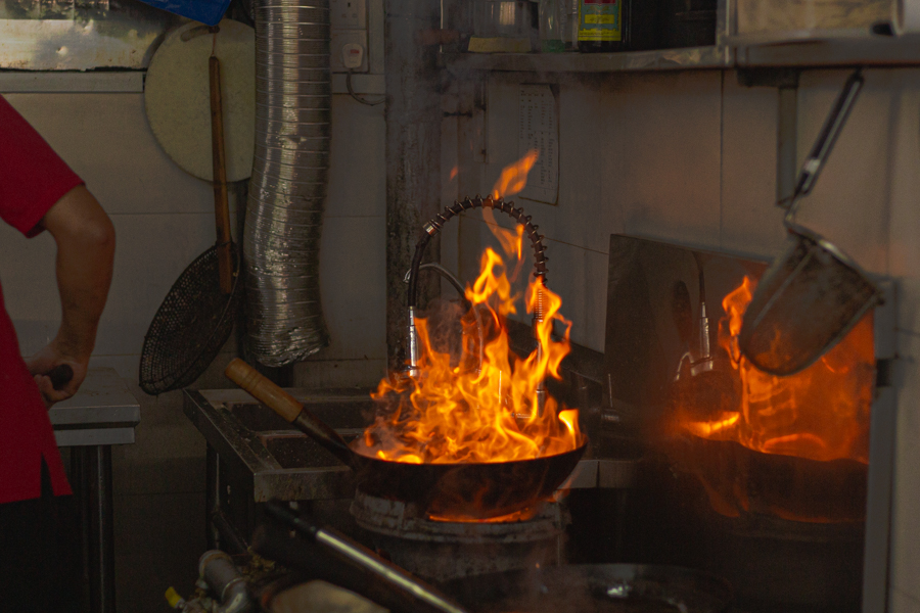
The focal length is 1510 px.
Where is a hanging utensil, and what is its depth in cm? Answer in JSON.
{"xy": [196, 291], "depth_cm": 325.4}
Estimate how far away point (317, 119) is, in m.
3.082
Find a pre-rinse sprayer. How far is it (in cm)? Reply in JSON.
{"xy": [437, 229], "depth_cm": 240.4}
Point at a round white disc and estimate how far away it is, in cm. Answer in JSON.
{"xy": [193, 97], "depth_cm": 324.3}
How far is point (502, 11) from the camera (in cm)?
282.6
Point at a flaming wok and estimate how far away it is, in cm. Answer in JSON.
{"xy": [425, 478], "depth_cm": 204.6}
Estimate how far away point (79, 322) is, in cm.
230.8
